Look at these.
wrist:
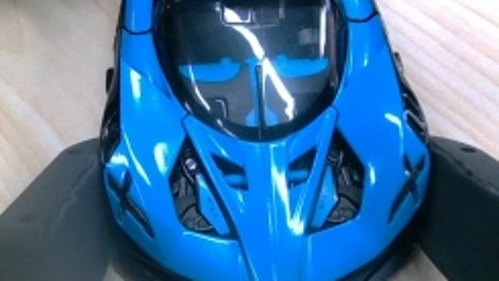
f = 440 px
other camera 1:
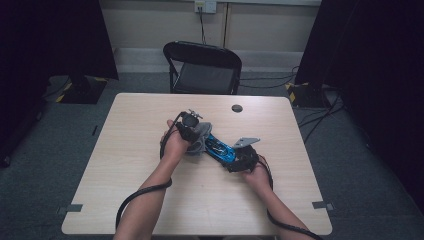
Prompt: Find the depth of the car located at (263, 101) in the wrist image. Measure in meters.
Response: 0.092 meters.

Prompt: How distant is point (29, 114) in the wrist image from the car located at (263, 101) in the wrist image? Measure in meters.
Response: 0.069 meters.

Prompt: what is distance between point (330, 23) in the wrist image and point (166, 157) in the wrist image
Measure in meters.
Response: 0.041 meters.

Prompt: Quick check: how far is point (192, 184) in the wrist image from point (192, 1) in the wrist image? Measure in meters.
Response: 0.036 meters.

